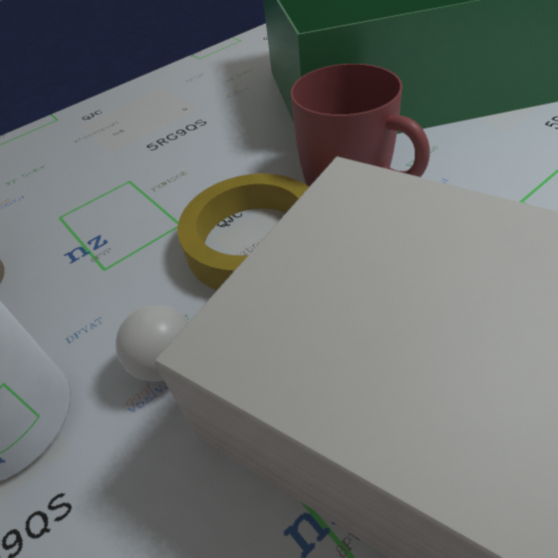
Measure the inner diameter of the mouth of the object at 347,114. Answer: 7.6cm
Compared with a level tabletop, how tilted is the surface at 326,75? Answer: 90 deg
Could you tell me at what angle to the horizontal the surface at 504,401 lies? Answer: 0 deg
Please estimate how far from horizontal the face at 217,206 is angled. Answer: 90 deg
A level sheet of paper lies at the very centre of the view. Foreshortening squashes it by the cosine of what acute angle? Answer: 43 deg
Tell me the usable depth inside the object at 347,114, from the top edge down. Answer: 7.2cm
